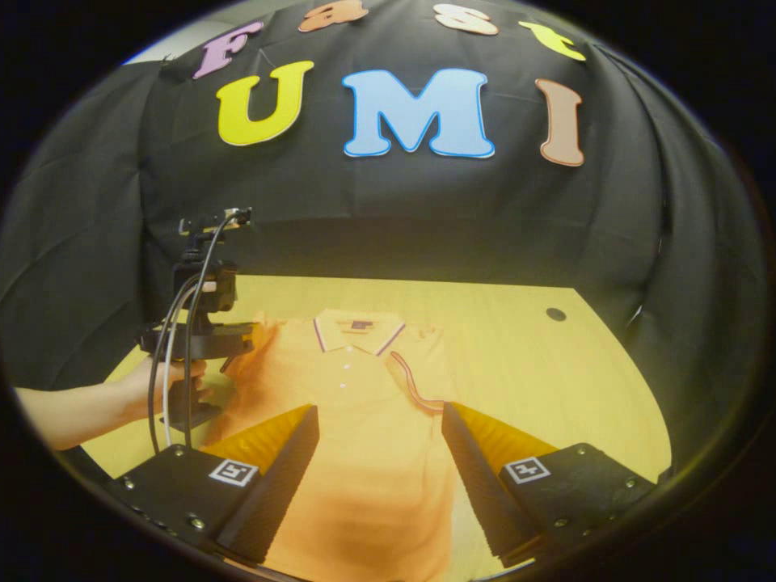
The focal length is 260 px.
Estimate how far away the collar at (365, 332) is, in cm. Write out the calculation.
Physical span ≈ 15.8 cm
Edge pixels: (315, 330), (397, 334)
Span in pixels = √((397 - 315)² + (334 - 330)²) = 82 px
Depth = focal length · physical span / span in pixels = 260 · 15.8 / 82 = 50.1 cm
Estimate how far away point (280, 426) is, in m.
0.11
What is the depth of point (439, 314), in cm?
54.8
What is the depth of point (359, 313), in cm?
54.0
